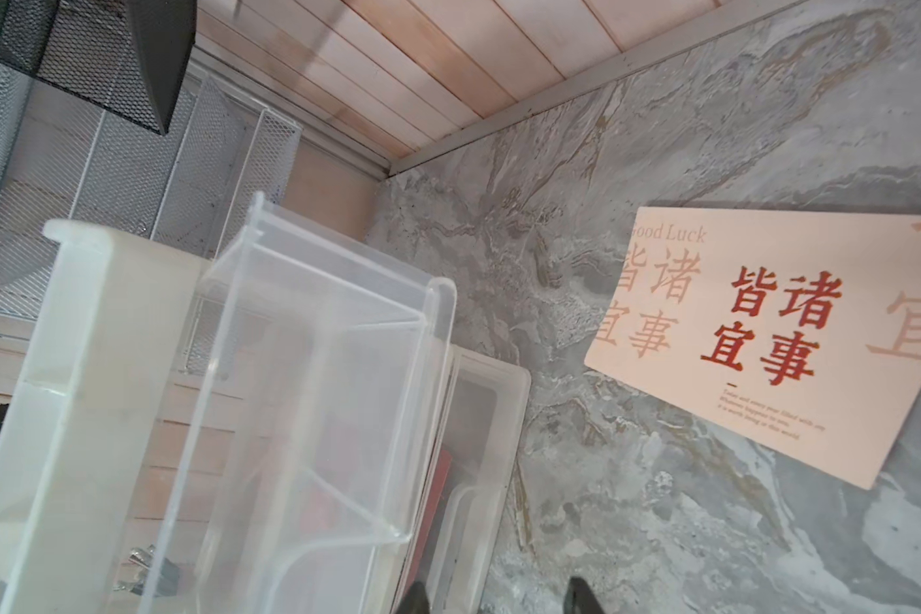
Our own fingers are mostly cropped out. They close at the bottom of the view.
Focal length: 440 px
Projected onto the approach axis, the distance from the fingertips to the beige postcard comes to 110 mm.
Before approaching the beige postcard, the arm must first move 118 mm right and 11 mm up.
